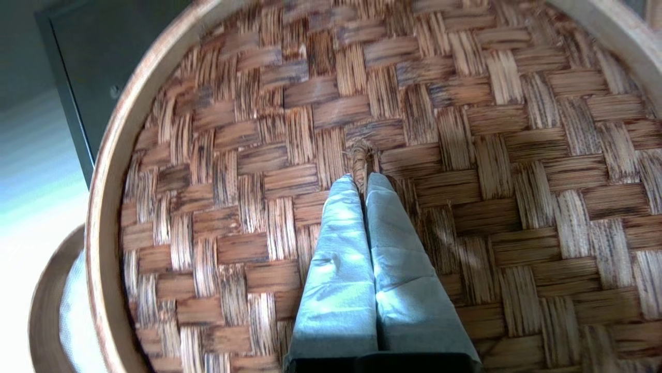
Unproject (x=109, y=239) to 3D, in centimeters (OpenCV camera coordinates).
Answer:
(-10.8, 2.5, 16.1)

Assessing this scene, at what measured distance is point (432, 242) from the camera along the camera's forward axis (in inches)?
5.39

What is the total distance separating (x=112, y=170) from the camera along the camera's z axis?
0.164 m

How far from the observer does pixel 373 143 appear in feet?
0.479

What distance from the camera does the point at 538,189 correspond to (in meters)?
0.135

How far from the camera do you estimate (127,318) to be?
157 millimetres

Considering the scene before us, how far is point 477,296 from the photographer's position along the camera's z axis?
0.437 feet

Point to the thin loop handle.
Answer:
[358,155]

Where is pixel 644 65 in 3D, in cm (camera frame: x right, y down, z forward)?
(12.8, -5.0, 13.6)

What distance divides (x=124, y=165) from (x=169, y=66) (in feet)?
0.184

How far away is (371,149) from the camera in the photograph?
145mm

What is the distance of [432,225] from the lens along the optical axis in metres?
0.137

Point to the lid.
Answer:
(466,104)
